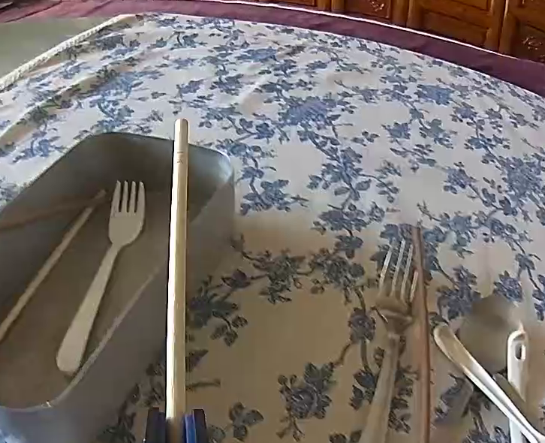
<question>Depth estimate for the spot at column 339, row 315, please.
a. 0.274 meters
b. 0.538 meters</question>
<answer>a. 0.274 meters</answer>
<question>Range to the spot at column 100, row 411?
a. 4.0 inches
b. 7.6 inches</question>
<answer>b. 7.6 inches</answer>
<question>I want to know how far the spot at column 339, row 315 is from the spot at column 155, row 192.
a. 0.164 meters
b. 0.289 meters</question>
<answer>a. 0.164 meters</answer>
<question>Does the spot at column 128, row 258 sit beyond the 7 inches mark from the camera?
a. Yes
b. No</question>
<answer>a. Yes</answer>
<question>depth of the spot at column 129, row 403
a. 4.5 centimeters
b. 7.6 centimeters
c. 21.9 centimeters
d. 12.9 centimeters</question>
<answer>c. 21.9 centimeters</answer>
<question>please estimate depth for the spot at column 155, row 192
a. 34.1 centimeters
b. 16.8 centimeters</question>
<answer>a. 34.1 centimeters</answer>
